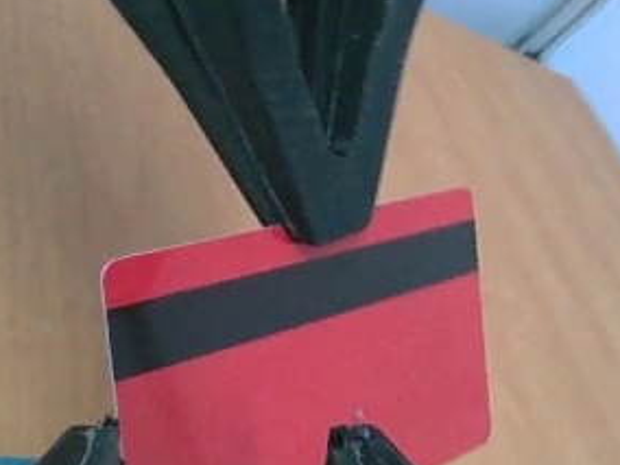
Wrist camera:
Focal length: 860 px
The red credit card seen at <300, 383> has a depth from the camera of 5.8 inches.
Pixel <411, 374> has a depth from the camera of 6.5 inches.
Pixel <86, 383> has a depth from the camera of 11.3 inches.
Pixel <110, 204> has a depth from the camera of 13.7 inches.
